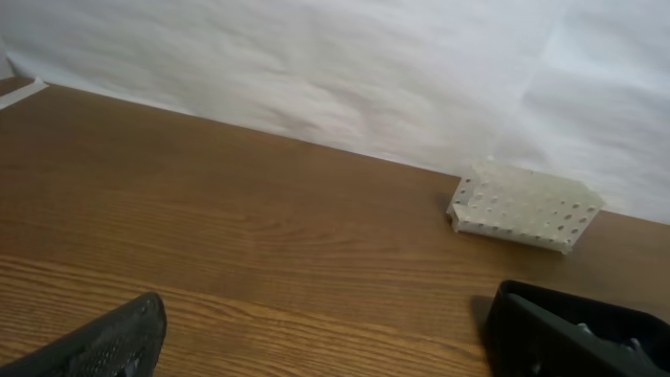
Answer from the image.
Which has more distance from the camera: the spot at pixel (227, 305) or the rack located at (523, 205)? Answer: The rack located at (523, 205).
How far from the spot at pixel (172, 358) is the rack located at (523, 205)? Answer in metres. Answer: 0.453 metres.
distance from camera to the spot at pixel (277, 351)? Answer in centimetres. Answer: 27.4 centimetres.
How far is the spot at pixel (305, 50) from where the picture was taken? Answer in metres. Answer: 0.555 metres.
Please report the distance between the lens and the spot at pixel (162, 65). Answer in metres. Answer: 0.587 metres.
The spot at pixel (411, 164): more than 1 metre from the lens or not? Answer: No.
